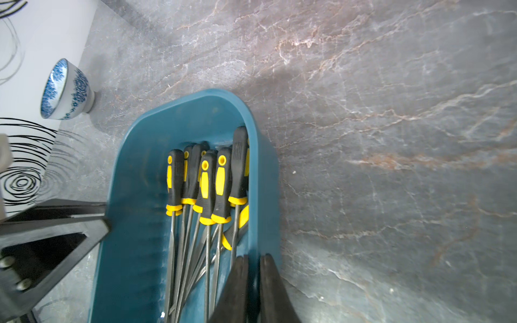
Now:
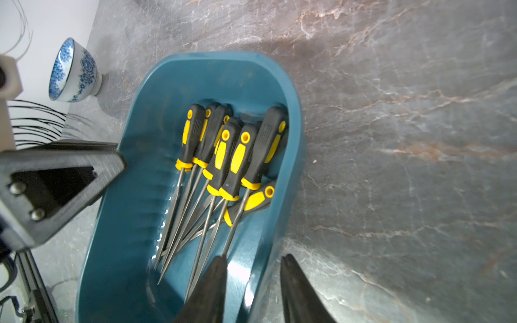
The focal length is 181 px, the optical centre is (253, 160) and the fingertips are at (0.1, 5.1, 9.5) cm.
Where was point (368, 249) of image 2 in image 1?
[341, 249]
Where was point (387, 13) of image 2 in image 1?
[349, 44]
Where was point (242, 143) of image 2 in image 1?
[221, 166]
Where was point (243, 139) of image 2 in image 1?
[220, 163]
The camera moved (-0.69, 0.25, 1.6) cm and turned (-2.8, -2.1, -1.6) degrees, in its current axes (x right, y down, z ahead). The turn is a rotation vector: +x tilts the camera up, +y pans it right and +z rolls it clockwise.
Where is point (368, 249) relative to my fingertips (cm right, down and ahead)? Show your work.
Match in image 1: (341, 249)
Lens distortion: small
With the camera's turn undone = (341, 249) rotated by (2.8, 2.1, 1.6) degrees = (345, 242)
Disparity in x = 345 - 368 = -23 px
Pixels from centre = 345 - 253 = 92 px
Depth = (focal length * move right - pixels from centre * move ahead) / disparity = (181 * (-0.69) - 92 * 1.6) / (-23) = (-124.89 - 147.2) / (-23) = -272.09 / (-23) = 11.8 cm
Right of the camera: about 7.5 cm
Down from the camera: about 5.4 cm
From the fingertips = (right, down, depth) - fingertips = (7.5, 5.4, 11.8) - (0.1, 5.1, 9.5) = (7.4, 0.3, 2.3) cm
Between the fingers? no
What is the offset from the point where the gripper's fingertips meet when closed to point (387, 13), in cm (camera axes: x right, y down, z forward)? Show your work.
Match in image 1: (349, 44)
Lens distortion: small
With the camera's turn undone = (349, 44) rotated by (2.8, 2.1, 1.6) degrees = (365, 31)
Disparity in x = 365 - 387 = -22 px
Pixels from centre = 365 - 253 = 112 px
Depth = (focal length * move right - pixels from centre * move ahead) / disparity = (181 * (-0.69) - 112 * 1.6) / (-22) = (-124.89 - 179.2) / (-22) = -304.09 / (-22) = 13.8 cm
Right of the camera: about 10.3 cm
Down from the camera: about -10.5 cm
From the fingertips = (right, down, depth) - fingertips = (10.3, -10.5, 13.8) - (0.1, 5.1, 9.5) = (10.2, -15.6, 4.3) cm
Between the fingers? no
